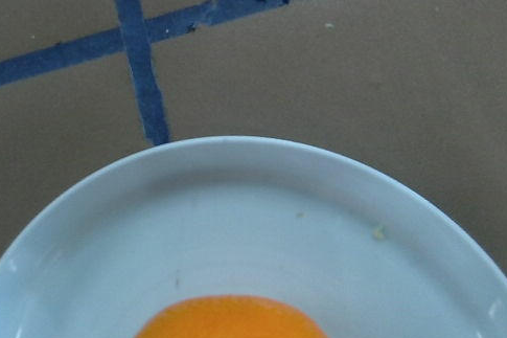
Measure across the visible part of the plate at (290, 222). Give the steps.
True size: about 14.9 cm
Edges: (5, 252), (483, 252)
Apparent size = 483 - 5 = 478 px
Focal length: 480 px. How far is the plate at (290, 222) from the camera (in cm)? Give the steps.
Distance from the camera = focal length * true size / apparent size = 480 * 14.9 / 478 = 15.0 cm
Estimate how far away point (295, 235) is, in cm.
16.4
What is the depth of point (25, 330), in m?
0.171
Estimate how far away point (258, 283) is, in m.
0.165
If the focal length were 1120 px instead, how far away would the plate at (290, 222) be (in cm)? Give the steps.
Distance from the camera = focal length * true size / apparent size = 1120 * 14.9 / 478 = 34.9 cm
